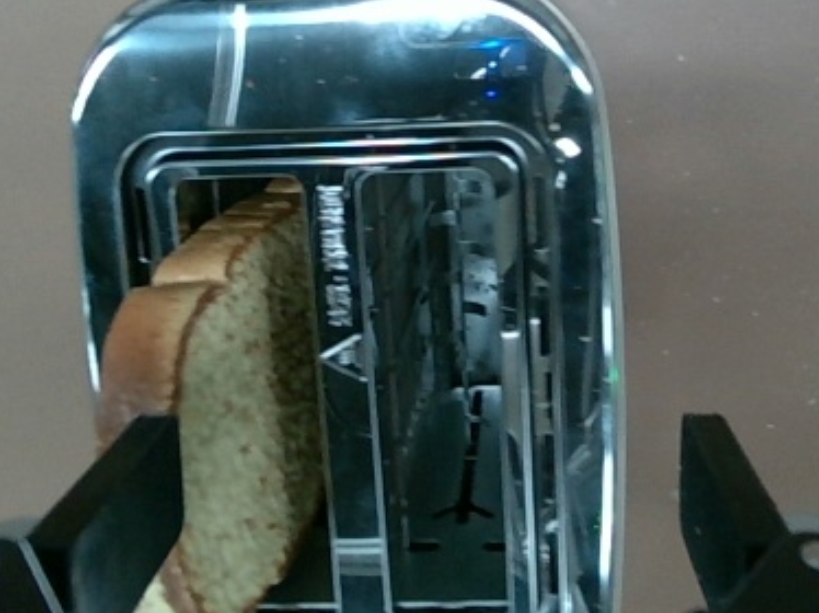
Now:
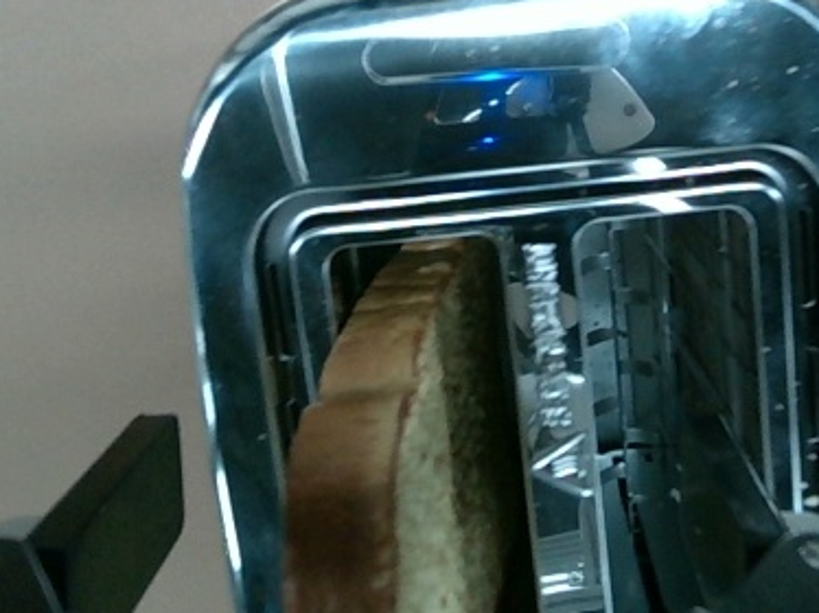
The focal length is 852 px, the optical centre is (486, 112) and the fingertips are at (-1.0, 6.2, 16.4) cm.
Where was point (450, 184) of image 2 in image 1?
[264, 137]
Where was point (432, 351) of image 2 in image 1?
[254, 264]
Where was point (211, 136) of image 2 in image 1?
[93, 90]
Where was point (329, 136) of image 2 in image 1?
[176, 95]
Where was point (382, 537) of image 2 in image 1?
[167, 377]
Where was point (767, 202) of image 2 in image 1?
[501, 166]
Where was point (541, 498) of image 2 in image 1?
[328, 380]
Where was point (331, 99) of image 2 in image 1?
[178, 67]
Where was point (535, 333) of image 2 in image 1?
[323, 253]
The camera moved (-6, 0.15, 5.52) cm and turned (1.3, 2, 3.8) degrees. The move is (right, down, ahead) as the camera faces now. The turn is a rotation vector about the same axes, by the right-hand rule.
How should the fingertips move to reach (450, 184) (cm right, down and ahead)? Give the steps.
In image 1: (264, 137)
Lens distortion: small
Without the rotation = (264, 137) rotated by (-1.3, -2, -3.8) degrees = (235, 173)
Shift in x = 235 - 450 = -215 px
Pixels from centre = 235 - 486 = -251 px
Depth = (focal length · move right - pixels from centre · move ahead) / shift = (852 · (-6) - (-251) · 5.52) / (-215) = (-5112 - (-1385.52)) / (-215) = -3726.48 / (-215) = 17.3 cm
Right of the camera = (x - centre x) · depth / focal length = (450 - 486) · 17.3 / 852 = -0.7 cm
Down from the camera = (y - centre y) · depth / focal length = (184 - 112) · 17.3 / 852 = 1.5 cm
Offset = (right, down, depth) - fingertips = (-0.7, 1.5, 17.3) - (-1.0, 6.2, 16.4) = (0.3, -4.7, 0.9) cm
If I closed now, would that point be between the fingertips? no
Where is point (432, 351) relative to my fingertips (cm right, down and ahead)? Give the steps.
In image 1: (254, 264)
Lens distortion: small
Without the rotation = (254, 264) rotated by (-1.3, -2, -3.8) degrees = (232, 302)
Shift in x = 232 - 432 = -200 px
Pixels from centre = 232 - 486 = -254 px
Depth = (focal length · move right - pixels from centre · move ahead) / shift = (852 · (-6) - (-254) · 5.52) / (-200) = (-5112 - (-1402.08)) / (-200) = -3709.92 / (-200) = 18.5 cm
Right of the camera = (x - centre x) · depth / focal length = (432 - 486) · 18.5 / 852 = -1.2 cm
Down from the camera = (y - centre y) · depth / focal length = (351 - 112) · 18.5 / 852 = 5.2 cm
Offset = (right, down, depth) - fingertips = (-1.2, 5.2, 18.5) - (-1.0, 6.2, 16.4) = (-0.2, -1.0, 2.1) cm
If I closed now, would that point be between the fingertips? no
